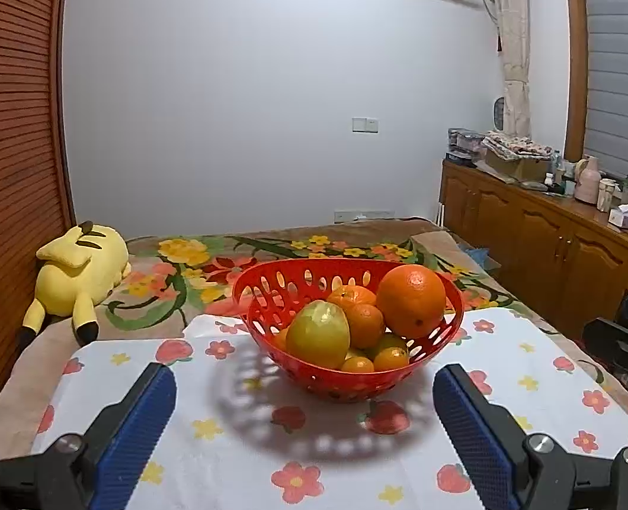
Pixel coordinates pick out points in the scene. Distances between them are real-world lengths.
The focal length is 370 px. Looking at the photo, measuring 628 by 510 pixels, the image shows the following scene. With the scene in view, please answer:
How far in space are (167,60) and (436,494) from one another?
7.159ft

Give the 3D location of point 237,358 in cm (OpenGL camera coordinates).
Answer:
(-9.2, -12.4, -41.8)

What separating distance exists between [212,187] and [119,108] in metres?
0.762

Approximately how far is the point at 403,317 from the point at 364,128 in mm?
2000

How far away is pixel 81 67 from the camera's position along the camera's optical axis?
5.232 ft

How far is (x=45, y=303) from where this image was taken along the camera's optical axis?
76.7 cm

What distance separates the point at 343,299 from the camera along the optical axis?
1.327 ft

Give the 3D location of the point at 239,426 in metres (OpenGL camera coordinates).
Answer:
(-0.072, -0.167, -0.322)

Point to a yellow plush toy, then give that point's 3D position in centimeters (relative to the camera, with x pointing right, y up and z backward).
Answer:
[82,267], at (-62.0, -2.9, -83.2)

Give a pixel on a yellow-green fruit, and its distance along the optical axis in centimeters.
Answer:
[319, 333], 30.8 centimeters

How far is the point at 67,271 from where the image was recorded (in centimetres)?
79.9

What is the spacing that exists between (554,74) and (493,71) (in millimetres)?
584

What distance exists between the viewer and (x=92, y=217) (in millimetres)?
1980

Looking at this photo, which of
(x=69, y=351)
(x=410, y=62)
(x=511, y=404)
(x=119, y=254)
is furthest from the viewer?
(x=410, y=62)

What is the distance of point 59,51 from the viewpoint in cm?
84.8

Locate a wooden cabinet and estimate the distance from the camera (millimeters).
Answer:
[546,241], 1469 millimeters

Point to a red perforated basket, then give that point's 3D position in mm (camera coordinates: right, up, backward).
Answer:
(260, 290), at (-63, -42, -427)

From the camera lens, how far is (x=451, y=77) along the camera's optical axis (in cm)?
210.5

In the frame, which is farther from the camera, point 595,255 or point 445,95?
point 445,95

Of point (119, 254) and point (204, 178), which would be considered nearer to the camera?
point (119, 254)

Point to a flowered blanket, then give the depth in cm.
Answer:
(191, 258), 128.2 cm

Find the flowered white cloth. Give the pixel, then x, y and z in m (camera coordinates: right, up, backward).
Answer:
(249,501), at (-0.052, -0.202, -0.245)

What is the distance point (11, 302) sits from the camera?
0.671 metres
